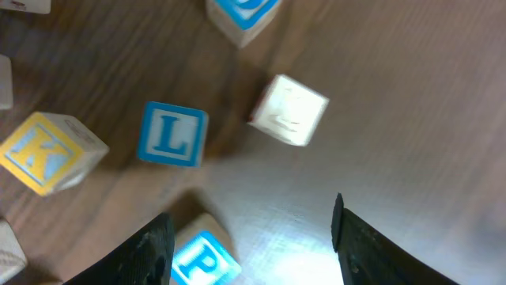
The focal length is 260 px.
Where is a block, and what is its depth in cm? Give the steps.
Position in the image: (53, 150)
Edge pixels: (20, 126), (82, 179)
Apparent size = sqrt((82 - 20)^2 + (179 - 126)^2) = 82 px
Physical size ≈ 4.2 cm
Distance = focal length * physical size / apparent size = 260 * 4.2 / 82 = 13.3 cm
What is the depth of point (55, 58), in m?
0.15
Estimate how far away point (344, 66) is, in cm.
17.4
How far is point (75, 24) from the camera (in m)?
0.15
